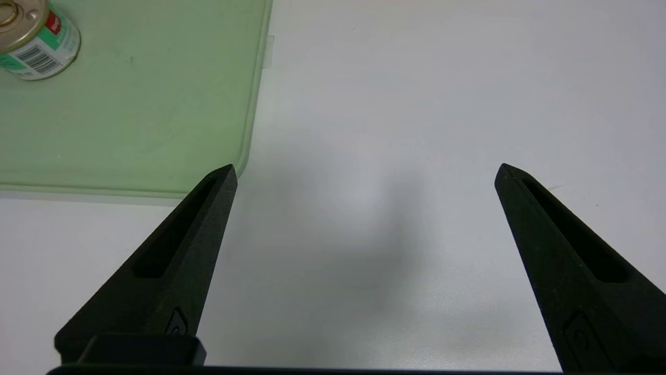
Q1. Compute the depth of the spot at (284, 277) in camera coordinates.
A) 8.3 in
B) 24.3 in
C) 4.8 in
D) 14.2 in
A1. A

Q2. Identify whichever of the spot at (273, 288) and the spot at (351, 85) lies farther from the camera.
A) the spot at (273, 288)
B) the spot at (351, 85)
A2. B

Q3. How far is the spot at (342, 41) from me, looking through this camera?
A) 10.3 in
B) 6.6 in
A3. A

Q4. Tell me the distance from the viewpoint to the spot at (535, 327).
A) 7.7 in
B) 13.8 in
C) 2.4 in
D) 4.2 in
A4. A

